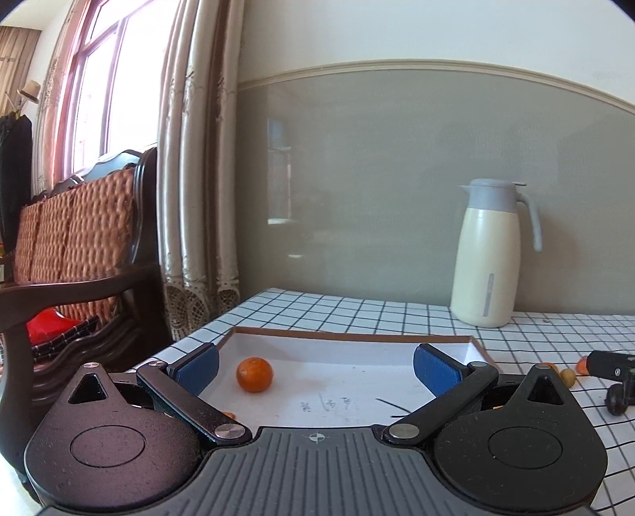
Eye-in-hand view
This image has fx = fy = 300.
Pixel x=292, y=385 appears at a camera distance of 0.334 metres.
Seen from the camera, the table at x=357, y=314 lies at a depth of 0.573 metres.
The distance from the shallow white box at x=353, y=337 to the round orange at x=254, y=374 is 0.138 metres.
Seen from the camera, the round orange at x=254, y=374 lies at a depth of 0.309 metres.
The camera's distance to the wooden bench at x=79, y=238 comes out to 0.783 metres.
From where the picture was taken, the grey lid at x=491, y=195 is about 0.445 metres away.
The estimated depth of pixel x=99, y=160 from the camera is 0.868 metres.
